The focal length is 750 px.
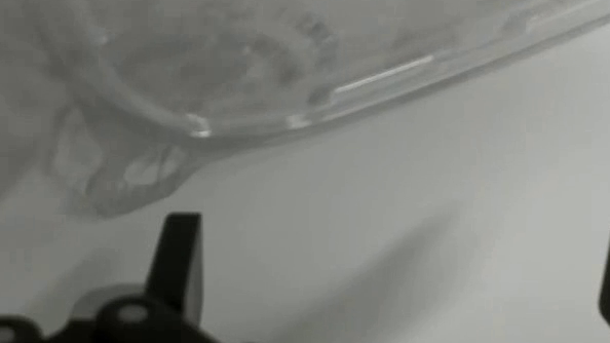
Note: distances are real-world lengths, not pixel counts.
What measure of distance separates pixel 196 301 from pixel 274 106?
52mm

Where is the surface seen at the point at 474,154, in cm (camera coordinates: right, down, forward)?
(4.7, -0.5, 21.3)

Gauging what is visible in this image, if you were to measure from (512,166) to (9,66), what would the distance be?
143mm

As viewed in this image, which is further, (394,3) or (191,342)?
(394,3)

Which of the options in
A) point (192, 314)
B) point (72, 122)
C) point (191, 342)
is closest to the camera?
point (191, 342)

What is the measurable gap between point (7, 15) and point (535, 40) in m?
0.125

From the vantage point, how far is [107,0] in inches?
5.58

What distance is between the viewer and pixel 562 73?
0.203 meters

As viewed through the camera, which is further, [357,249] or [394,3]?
[357,249]

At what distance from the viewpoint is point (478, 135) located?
0.207 metres

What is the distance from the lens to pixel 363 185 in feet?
0.672

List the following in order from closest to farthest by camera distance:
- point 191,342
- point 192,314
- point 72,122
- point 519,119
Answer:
point 191,342
point 192,314
point 72,122
point 519,119

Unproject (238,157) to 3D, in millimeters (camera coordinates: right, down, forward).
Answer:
(-16, -3, 182)

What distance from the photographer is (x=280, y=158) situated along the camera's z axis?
0.187 metres

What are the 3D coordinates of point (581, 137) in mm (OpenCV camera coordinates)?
(81, -10, 225)

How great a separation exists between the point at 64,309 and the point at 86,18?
86mm

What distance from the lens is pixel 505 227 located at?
0.796ft

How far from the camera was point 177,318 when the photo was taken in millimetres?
114

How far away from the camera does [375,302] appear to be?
0.244 m

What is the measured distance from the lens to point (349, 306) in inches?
9.48

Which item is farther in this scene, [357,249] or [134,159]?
[357,249]

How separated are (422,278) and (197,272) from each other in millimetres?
118

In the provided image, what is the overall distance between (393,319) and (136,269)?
9.9 centimetres
